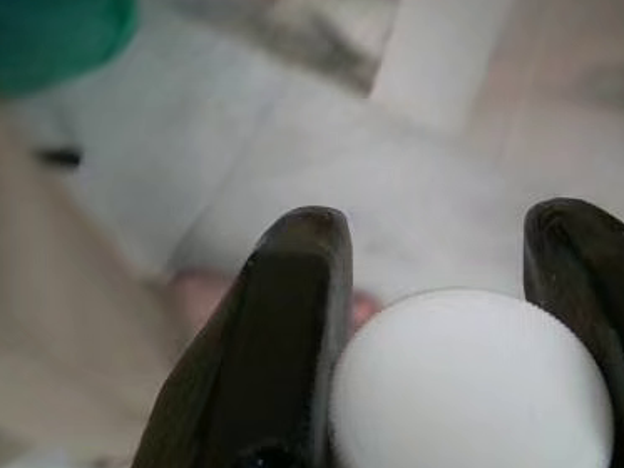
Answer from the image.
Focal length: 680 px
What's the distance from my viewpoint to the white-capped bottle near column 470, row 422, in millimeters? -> It's about 64mm away.
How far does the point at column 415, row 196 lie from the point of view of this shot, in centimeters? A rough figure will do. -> Depth: 68cm.
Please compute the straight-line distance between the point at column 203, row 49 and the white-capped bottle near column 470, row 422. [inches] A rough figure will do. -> I get 32in.
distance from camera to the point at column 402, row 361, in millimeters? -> Roughly 70mm.
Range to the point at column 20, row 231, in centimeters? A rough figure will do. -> It's 35cm away.
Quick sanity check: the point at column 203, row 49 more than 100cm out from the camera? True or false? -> False
